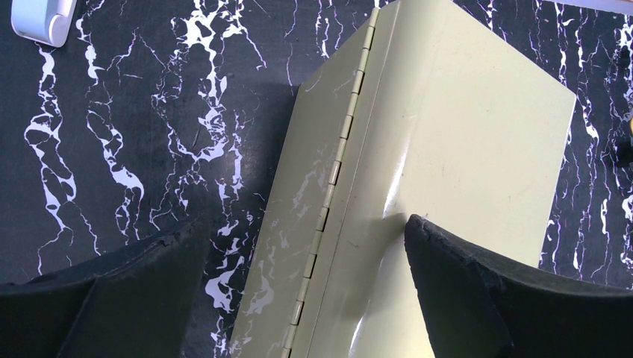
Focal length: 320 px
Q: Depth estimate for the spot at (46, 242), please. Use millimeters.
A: 278 mm.
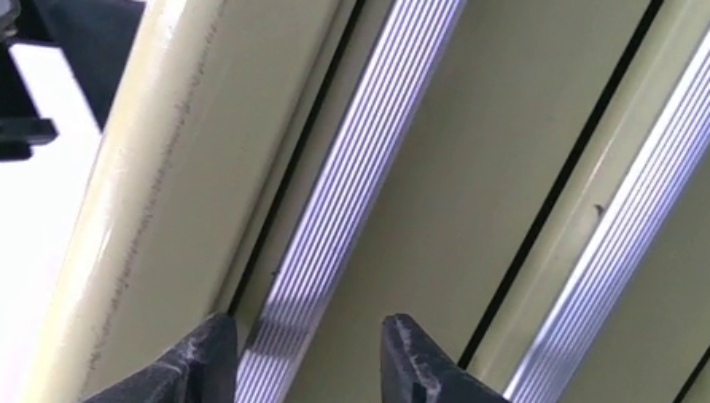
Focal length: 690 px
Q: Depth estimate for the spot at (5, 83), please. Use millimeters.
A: 295 mm.
